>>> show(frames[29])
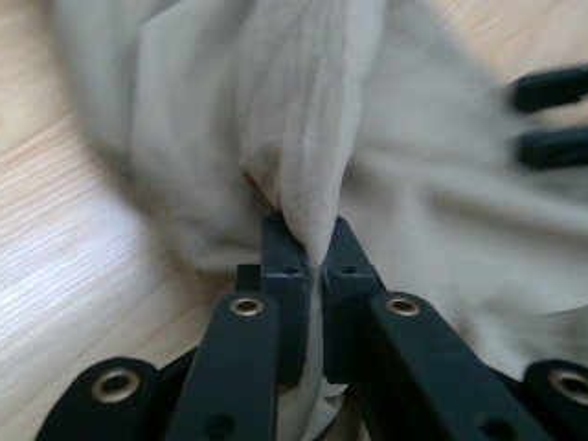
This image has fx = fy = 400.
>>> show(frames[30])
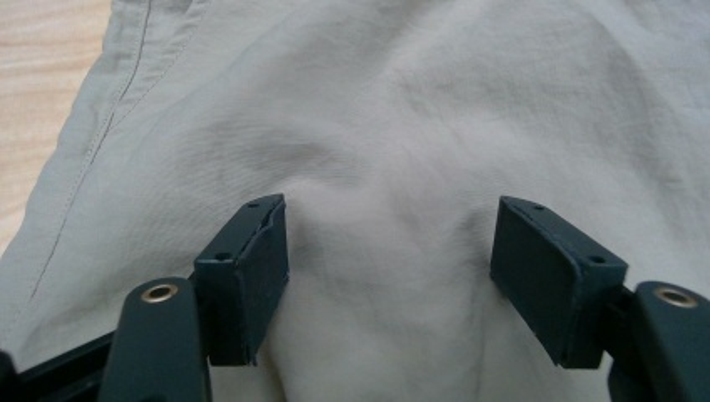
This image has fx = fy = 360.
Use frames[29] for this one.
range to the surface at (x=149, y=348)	0.14 meters
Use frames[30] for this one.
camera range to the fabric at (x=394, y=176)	0.11 meters
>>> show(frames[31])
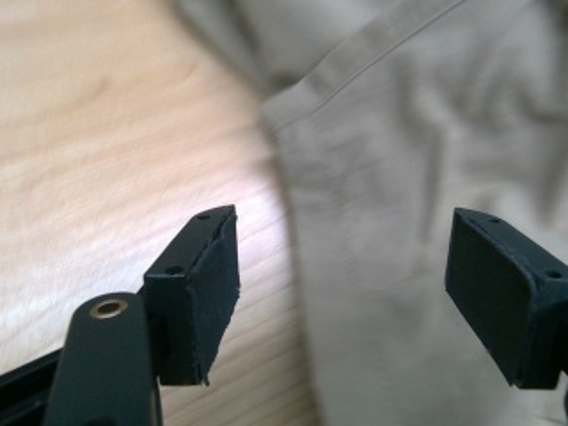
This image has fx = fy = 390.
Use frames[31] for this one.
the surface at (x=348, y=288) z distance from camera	0.15 meters
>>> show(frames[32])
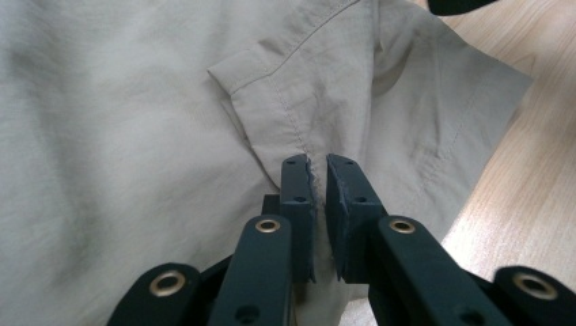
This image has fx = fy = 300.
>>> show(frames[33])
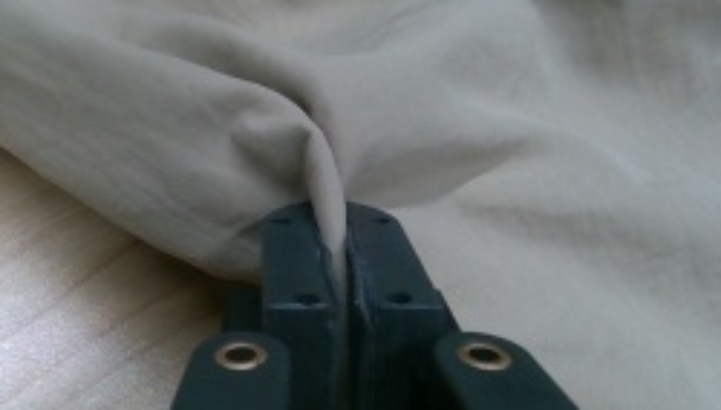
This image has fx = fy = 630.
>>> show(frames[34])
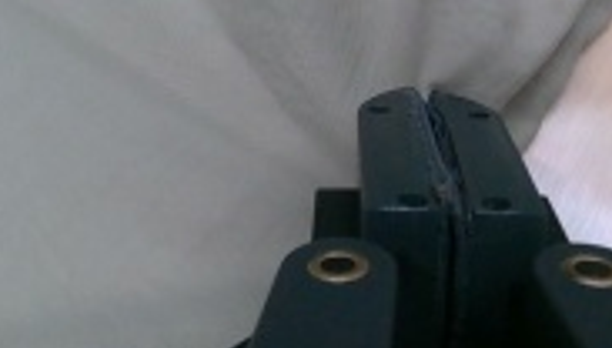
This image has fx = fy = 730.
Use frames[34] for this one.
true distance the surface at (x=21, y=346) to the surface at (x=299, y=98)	0.05 meters
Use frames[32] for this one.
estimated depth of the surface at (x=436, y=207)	0.12 meters
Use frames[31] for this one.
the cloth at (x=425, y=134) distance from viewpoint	0.18 meters
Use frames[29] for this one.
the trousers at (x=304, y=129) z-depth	0.10 meters
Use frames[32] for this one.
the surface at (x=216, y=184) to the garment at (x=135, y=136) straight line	0.04 meters
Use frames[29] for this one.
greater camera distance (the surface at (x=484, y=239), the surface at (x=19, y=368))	the surface at (x=484, y=239)
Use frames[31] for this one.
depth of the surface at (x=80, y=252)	0.15 meters
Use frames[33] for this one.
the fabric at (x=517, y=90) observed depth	0.14 meters
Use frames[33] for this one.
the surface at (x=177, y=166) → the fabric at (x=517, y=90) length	0.08 meters
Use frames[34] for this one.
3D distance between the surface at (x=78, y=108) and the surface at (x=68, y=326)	0.03 meters
